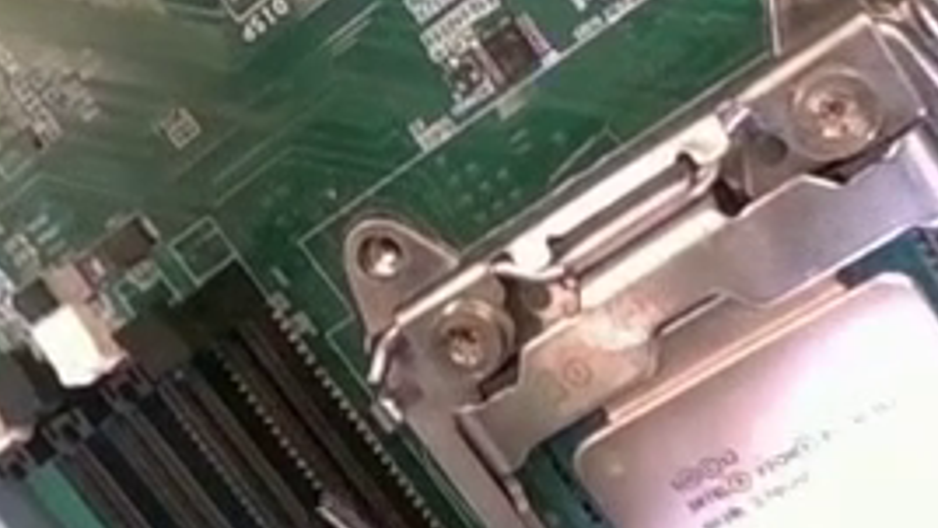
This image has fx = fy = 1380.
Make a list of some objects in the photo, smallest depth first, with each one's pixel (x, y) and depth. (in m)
- silver screw: [831, 113]; 0.133 m
- silver screw: [474, 337]; 0.153 m
- silver screw: [383, 257]; 0.159 m

